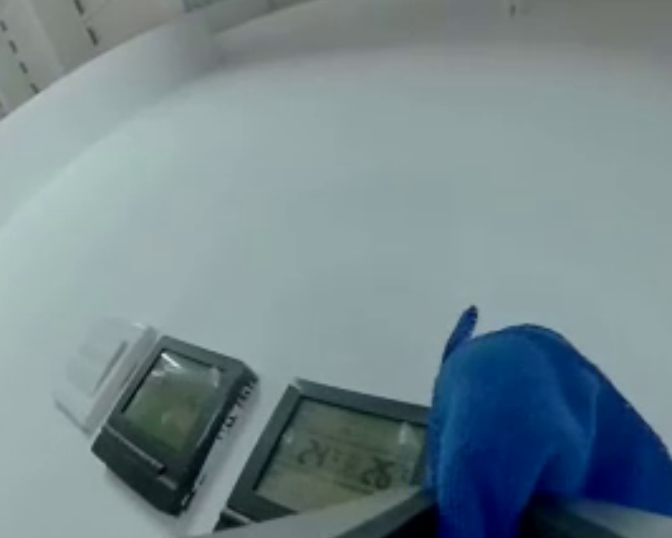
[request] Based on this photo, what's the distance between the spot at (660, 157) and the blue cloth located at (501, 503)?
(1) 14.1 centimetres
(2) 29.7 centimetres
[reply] (2) 29.7 centimetres
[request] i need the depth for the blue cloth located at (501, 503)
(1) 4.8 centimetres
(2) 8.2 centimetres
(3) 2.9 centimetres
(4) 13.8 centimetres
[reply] (2) 8.2 centimetres
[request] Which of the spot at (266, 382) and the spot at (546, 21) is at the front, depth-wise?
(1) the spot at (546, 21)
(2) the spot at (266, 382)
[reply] (2) the spot at (266, 382)
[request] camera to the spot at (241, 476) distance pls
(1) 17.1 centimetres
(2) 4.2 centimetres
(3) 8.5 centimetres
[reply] (1) 17.1 centimetres
